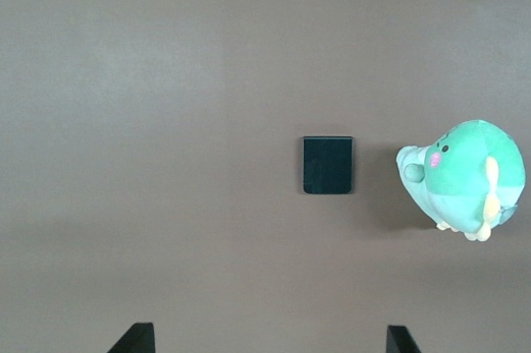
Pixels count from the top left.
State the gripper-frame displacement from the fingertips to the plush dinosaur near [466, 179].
Right by 186 mm, up by 44 mm, forward by 251 mm
